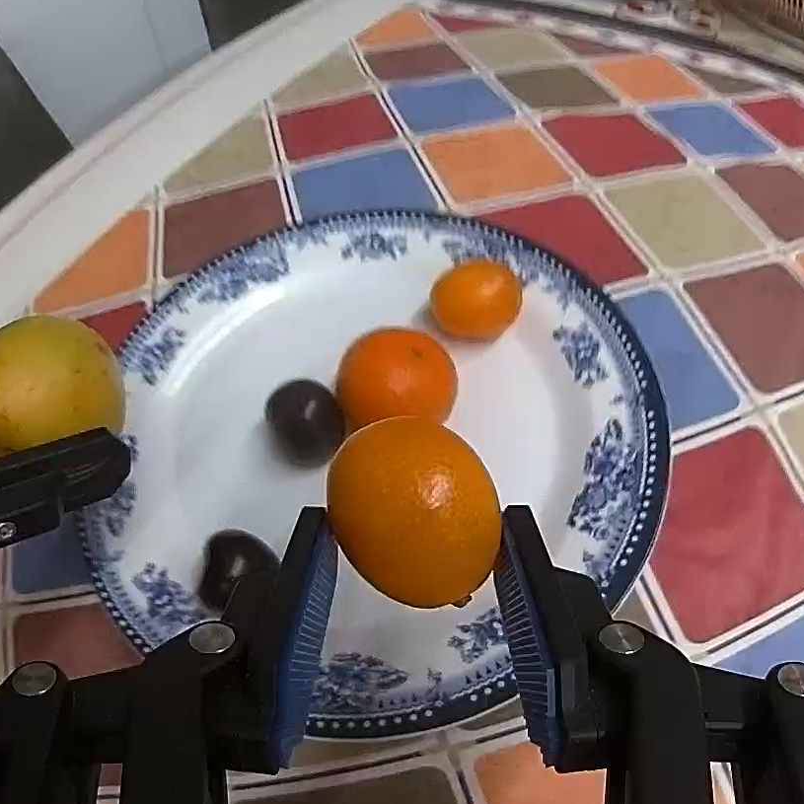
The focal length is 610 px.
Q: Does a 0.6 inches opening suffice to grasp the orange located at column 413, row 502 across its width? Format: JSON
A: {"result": false}
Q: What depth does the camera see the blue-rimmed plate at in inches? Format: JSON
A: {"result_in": 8.4}
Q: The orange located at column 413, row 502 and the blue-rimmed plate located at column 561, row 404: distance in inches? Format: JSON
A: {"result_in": 5.0}
